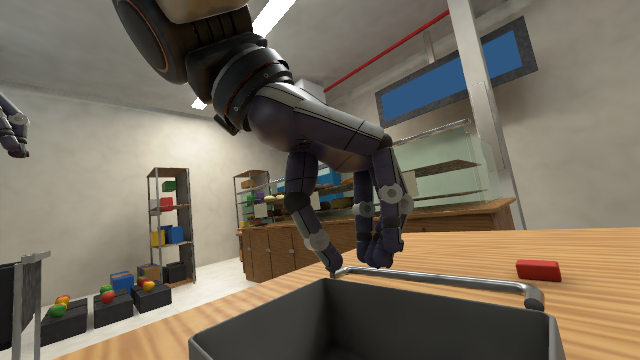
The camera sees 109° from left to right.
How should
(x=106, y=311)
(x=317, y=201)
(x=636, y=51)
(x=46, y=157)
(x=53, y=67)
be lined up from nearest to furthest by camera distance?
(x=317, y=201) → (x=106, y=311) → (x=636, y=51) → (x=53, y=67) → (x=46, y=157)

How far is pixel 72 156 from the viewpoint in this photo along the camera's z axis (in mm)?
4607

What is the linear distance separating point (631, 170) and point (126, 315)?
267.66 inches

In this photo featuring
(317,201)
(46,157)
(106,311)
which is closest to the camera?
(317,201)

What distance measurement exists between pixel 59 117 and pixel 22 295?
499.9 centimetres

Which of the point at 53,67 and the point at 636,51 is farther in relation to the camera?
the point at 53,67

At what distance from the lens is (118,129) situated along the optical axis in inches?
204.41

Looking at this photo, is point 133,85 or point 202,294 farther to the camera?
point 133,85

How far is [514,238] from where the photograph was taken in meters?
0.67

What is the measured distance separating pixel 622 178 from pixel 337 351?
4.96 meters

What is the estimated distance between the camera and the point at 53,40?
3504 mm

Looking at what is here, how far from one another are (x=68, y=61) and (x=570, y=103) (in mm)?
8121

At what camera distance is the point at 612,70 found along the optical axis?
3.15 meters

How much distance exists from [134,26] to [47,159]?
6592 mm

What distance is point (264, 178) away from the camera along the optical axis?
586.6 centimetres

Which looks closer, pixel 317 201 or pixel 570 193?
pixel 317 201

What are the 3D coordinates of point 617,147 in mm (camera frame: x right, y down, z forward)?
(4045, -442, 3125)

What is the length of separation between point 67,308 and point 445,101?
6216mm

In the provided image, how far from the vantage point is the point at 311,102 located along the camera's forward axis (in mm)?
152

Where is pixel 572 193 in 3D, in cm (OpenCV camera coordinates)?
(375.8, 20.1, 342.1)

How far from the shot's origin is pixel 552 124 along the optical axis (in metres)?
3.56

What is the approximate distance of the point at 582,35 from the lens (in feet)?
10.96

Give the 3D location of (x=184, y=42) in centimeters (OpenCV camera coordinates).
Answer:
(-8.9, -9.0, 15.0)
